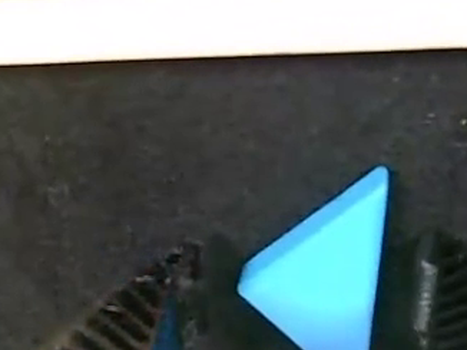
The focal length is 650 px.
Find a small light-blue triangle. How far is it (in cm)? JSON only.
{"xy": [311, 283], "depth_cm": 11.2}
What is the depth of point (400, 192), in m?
0.110
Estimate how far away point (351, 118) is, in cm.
10.4
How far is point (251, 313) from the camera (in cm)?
12.8
